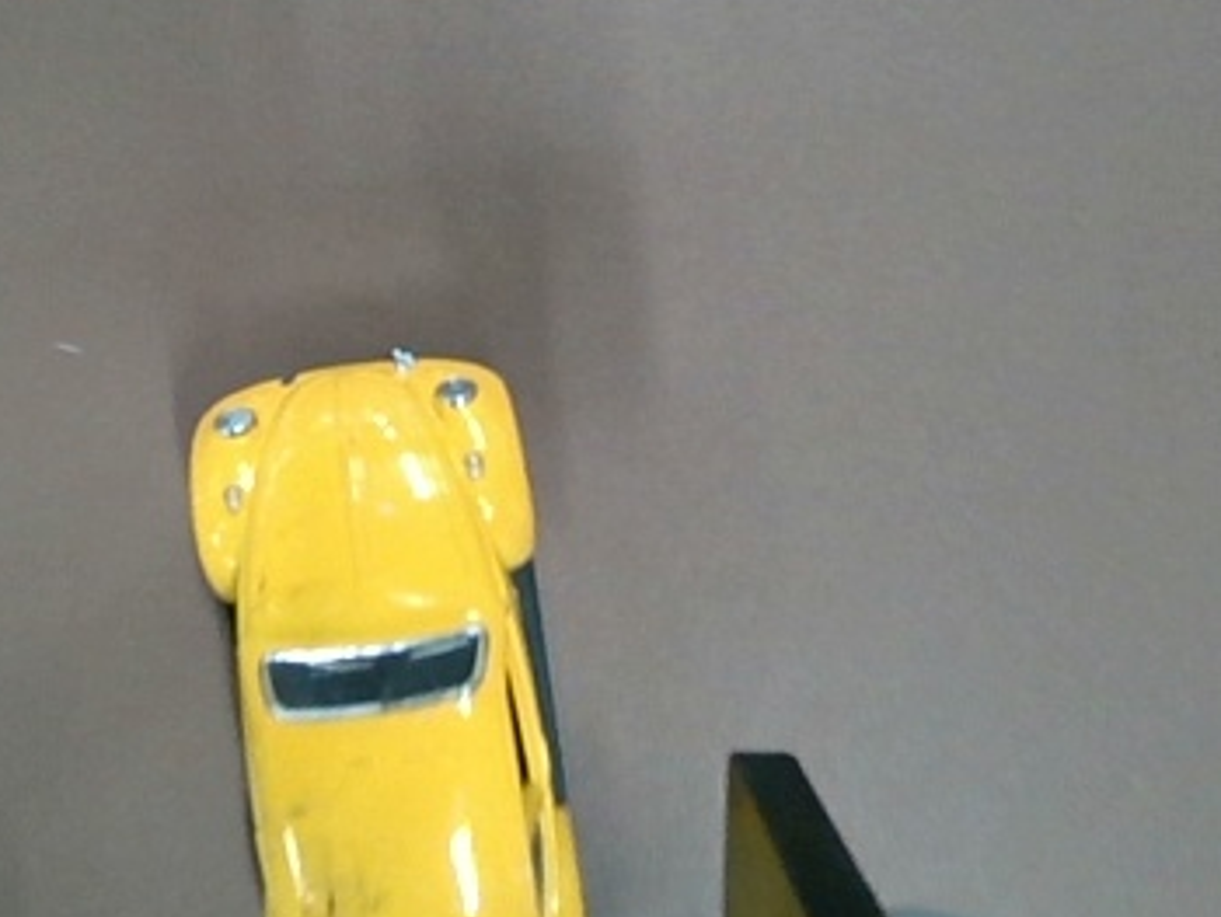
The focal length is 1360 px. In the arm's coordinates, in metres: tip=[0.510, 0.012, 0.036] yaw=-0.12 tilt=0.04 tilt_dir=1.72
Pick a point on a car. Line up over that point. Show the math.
Car: at (381, 761)
Where the gripper would land: (344, 765)
Offset right in the picture: about 0.005 m
Offset up in the picture: about 0.001 m
Picture right, in the arm's axes = (cos(yaw), sin(yaw)) = (cos(-0.12), sin(-0.12)) = (0.993, -0.120)
Picture up, in the arm's axes = (-sin(yaw), cos(yaw)) = (0.120, 0.993)
Move = offset right * picture right + offset up * picture up = 0.005 * (0.993, -0.120) + 0.001 * (0.120, 0.993) = (0.005, 0.000) m
Target = tip + move = (0.510, 0.012) + (0.005, 0.000) = (0.515, 0.012) m
Distance to move = sqrt(0.005^2 + 0.000^2) = 0.005 m
Lined up already (within 0.02 m)? 0.005 < 0.02, so yes
